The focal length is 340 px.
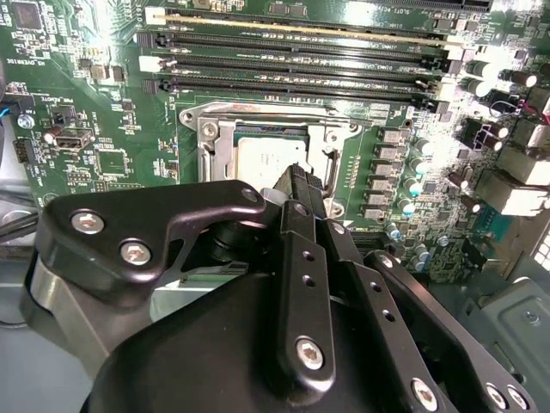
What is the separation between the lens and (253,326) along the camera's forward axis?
0.246 feet

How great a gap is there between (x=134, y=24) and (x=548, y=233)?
9.95 inches

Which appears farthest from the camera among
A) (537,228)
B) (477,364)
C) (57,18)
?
(537,228)

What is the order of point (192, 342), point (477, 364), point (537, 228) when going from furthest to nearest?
point (537, 228)
point (477, 364)
point (192, 342)

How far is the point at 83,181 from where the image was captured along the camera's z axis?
0.203 m

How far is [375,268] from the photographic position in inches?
4.55

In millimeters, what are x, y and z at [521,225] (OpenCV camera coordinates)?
(157, 14, 213)

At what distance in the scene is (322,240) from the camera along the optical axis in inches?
4.75

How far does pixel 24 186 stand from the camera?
218mm

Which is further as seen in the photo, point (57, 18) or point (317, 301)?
point (57, 18)

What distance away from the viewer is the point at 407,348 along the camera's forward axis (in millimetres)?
77

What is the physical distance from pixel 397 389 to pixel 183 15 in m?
0.173

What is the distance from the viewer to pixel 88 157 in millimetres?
196

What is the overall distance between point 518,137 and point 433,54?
7.7cm

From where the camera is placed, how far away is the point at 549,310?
0.184 meters

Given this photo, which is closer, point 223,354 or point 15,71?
point 223,354

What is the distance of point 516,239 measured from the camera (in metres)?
0.217

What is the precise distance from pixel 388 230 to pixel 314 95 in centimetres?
10.5

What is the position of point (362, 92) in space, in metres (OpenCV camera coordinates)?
(0.048, -0.061, 0.186)

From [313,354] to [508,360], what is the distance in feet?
0.600

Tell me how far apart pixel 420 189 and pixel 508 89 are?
7.3cm

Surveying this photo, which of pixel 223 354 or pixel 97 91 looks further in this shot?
pixel 97 91

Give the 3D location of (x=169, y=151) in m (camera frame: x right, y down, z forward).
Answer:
(-0.060, -0.030, 0.197)
